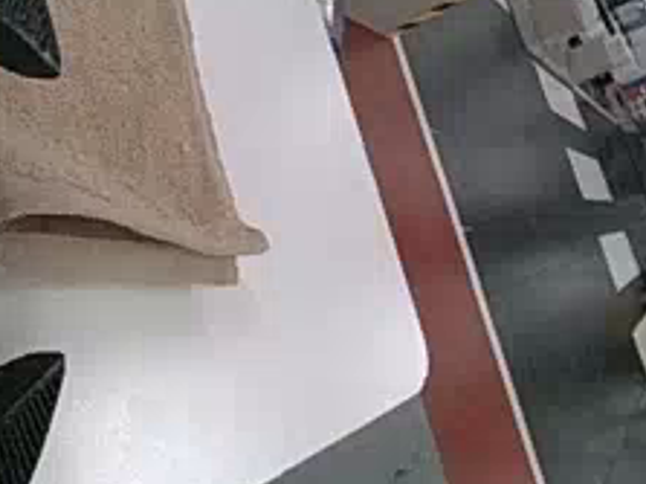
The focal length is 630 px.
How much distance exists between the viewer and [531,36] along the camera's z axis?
6.367 metres

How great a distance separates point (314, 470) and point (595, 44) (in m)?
7.654

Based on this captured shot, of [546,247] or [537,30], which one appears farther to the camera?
[537,30]

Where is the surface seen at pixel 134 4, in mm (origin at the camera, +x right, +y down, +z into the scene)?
(-98, -124, 318)

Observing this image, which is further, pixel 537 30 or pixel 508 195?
pixel 537 30

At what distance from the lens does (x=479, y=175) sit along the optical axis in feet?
12.255

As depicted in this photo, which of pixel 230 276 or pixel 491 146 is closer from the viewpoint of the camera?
pixel 230 276

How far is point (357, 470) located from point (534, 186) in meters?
3.454

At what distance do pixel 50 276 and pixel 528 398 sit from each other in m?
3.278

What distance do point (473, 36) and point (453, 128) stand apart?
1.489 m

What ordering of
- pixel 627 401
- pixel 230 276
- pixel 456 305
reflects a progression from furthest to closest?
pixel 627 401 > pixel 456 305 > pixel 230 276

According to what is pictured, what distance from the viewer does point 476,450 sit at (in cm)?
258.5

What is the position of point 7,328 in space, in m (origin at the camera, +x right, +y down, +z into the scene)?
(-0.115, 0.032, 0.226)

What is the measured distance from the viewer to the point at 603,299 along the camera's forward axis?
17.873 ft

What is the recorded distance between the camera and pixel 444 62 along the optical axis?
12.755 feet

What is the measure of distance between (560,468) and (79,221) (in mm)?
3495

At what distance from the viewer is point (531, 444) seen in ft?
10.086

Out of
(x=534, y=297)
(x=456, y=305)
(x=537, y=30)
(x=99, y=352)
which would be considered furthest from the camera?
(x=537, y=30)

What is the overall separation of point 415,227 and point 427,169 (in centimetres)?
45.1

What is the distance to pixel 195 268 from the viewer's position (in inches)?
11.88

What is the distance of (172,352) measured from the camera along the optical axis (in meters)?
0.289

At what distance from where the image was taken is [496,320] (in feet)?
10.540

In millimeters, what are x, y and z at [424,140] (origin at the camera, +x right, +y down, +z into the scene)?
(509, -515, 3182)
